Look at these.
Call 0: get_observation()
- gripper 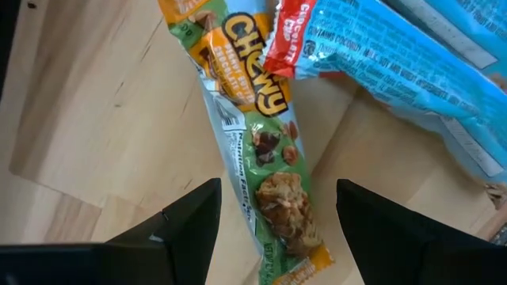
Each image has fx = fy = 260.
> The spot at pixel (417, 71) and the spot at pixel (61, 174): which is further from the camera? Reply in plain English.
The spot at pixel (61, 174), it's more distant.
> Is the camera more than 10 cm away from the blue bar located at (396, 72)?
no
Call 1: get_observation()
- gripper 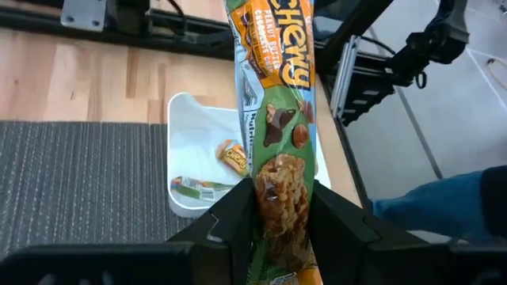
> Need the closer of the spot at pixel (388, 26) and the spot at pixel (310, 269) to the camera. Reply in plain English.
That's the spot at pixel (310, 269).
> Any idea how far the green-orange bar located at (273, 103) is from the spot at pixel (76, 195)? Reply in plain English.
~29.4 cm
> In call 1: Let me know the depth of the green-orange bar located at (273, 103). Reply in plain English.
8.5 cm, roughly.
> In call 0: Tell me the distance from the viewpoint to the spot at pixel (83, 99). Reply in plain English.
Somewhere near 10.5 cm.
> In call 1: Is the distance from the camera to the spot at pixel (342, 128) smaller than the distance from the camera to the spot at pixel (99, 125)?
no
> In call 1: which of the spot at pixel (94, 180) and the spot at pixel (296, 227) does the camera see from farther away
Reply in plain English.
The spot at pixel (94, 180), by depth.
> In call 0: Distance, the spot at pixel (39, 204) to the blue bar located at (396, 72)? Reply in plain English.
They're about 16.0 cm apart.
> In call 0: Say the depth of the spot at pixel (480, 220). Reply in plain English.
About 12.6 cm from the camera.
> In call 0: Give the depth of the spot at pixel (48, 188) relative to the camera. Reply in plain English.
That's 11.8 cm.
